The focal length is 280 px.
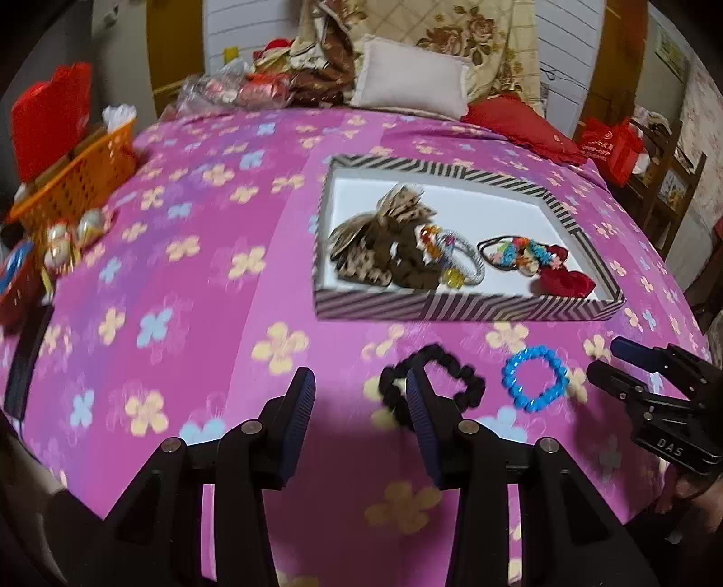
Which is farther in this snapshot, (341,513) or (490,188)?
(490,188)

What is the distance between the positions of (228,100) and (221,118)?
0.648 feet

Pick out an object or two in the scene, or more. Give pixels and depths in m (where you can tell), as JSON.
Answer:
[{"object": "red bag", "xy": [610, 148]}, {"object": "white pillow", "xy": [411, 77], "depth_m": 0.707}, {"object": "brown scrunchie", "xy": [384, 240], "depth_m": 0.220}, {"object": "colourful flower hair tie", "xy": [516, 255]}, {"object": "striped tray", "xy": [460, 307], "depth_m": 0.196}, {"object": "black scrunchie", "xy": [451, 360], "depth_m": 0.187}]

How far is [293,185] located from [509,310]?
292mm

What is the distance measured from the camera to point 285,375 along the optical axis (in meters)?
0.179

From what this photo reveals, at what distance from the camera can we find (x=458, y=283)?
0.231 meters

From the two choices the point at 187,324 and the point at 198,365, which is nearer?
the point at 198,365

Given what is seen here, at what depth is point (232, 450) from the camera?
6.4cm

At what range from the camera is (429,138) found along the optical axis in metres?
0.492

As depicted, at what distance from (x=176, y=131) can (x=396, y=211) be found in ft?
2.278

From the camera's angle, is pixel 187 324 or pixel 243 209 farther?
pixel 243 209

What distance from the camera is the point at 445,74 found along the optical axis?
71.7 cm

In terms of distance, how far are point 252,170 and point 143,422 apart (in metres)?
0.354

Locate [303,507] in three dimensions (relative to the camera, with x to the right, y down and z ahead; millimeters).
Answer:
(-34, 119, 127)

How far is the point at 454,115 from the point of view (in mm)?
743

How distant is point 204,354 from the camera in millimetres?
182

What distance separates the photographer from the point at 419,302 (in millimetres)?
190

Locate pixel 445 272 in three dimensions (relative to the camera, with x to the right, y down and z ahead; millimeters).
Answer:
(71, -26, 228)
